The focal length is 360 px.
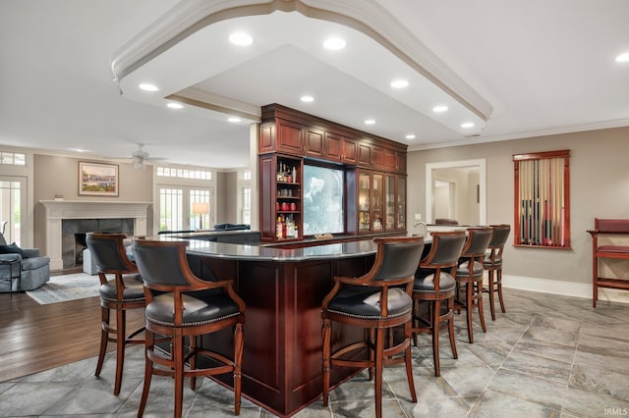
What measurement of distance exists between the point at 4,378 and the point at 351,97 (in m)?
3.89

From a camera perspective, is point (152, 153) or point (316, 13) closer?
point (316, 13)

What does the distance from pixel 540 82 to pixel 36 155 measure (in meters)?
8.83

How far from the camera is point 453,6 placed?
7.18 ft

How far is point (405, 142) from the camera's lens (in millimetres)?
6637

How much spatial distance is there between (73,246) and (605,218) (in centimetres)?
987

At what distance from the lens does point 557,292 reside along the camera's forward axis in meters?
5.42

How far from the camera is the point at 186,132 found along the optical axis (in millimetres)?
5766

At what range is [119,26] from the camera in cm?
241

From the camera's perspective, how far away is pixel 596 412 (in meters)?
2.20

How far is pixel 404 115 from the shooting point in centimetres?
468

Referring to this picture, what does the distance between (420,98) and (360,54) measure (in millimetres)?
1236

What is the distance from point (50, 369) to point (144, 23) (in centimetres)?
271

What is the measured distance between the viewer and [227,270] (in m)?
2.43

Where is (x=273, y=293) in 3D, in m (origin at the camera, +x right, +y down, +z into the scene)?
(-0.25, 0.52, 2.20)

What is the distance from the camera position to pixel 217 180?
10547 millimetres

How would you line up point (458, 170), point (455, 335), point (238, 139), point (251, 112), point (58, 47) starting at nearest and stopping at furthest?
point (58, 47) < point (455, 335) < point (251, 112) < point (238, 139) < point (458, 170)

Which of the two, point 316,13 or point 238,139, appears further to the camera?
point 238,139

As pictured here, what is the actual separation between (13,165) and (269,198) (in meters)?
6.12

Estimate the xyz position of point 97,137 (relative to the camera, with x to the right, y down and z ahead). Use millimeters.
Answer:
(-3731, -1227, 6152)

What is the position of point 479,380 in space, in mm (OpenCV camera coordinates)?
(1206, 1256, 2617)

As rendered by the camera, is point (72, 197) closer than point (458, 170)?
Yes

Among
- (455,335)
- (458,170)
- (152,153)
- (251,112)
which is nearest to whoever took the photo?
(455,335)
